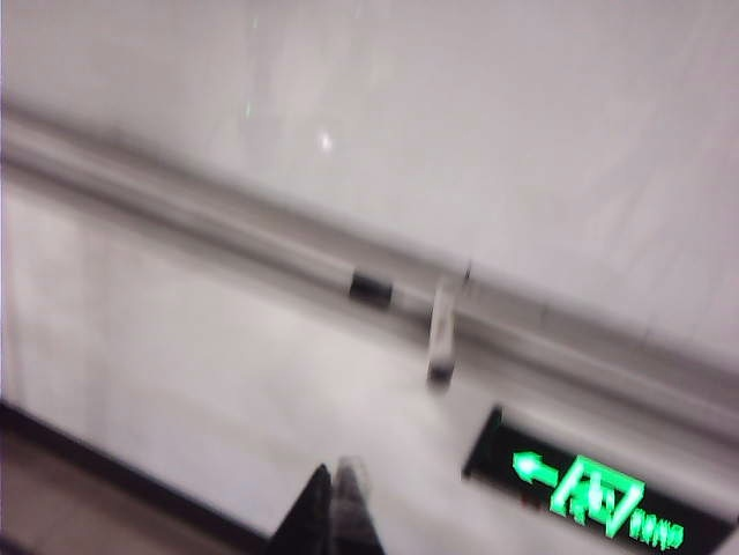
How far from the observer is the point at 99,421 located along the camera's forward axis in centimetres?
119.9

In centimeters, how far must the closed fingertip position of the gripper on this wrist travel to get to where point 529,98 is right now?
30.8

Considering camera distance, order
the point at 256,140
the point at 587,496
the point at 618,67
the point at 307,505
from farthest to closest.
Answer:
the point at 587,496
the point at 256,140
the point at 618,67
the point at 307,505

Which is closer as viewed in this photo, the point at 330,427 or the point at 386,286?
the point at 386,286

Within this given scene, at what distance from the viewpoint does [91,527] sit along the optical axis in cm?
120.4

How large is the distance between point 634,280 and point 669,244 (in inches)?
1.32

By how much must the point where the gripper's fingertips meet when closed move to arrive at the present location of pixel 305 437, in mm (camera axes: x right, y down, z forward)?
(-124, 267, 893)

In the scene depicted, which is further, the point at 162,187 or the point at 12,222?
the point at 12,222

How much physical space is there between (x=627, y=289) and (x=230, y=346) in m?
0.74

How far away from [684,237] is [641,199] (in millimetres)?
37

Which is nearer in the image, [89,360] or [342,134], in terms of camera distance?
[342,134]

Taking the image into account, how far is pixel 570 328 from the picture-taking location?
395mm

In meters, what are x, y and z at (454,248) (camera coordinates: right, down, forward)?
(0.061, -0.022, 0.409)

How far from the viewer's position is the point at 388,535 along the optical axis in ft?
3.37

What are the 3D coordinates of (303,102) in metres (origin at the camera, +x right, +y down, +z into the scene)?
(-0.056, -0.132, 0.401)

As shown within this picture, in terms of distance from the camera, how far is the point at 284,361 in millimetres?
928

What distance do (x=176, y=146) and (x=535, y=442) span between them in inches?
26.02

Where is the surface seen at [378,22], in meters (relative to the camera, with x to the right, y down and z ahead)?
(0.001, -0.171, 0.356)

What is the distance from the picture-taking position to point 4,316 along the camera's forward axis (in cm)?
115.6

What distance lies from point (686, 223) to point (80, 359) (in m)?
1.16

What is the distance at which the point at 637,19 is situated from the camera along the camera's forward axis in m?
0.30

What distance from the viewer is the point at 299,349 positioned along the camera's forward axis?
0.91 metres

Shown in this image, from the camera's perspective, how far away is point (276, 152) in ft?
1.41

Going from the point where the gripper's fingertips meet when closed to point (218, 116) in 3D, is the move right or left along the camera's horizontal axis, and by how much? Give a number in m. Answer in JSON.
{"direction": "left", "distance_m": 0.121}

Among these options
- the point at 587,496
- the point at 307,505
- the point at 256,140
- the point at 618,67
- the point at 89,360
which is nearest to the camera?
the point at 307,505

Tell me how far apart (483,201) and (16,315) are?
114.7 cm

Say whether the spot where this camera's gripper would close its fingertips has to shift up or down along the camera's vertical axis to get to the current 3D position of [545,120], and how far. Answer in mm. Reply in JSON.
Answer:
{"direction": "up", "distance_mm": 138}
